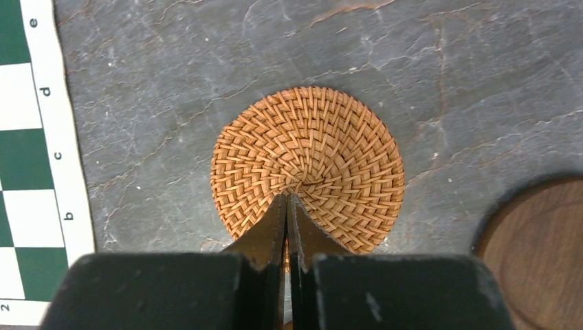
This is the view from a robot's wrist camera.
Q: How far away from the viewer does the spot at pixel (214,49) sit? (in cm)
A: about 15.3 centimeters
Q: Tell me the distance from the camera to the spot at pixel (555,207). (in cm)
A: about 13.7 centimeters
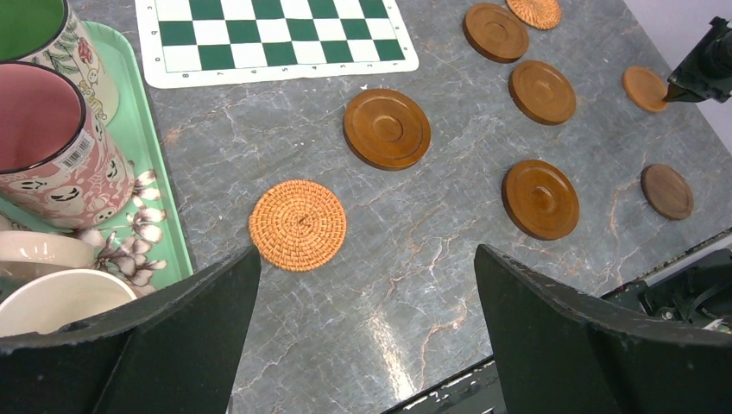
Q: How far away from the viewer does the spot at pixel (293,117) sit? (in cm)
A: about 43.3 centimeters
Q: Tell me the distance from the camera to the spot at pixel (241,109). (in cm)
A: about 41.9 centimeters
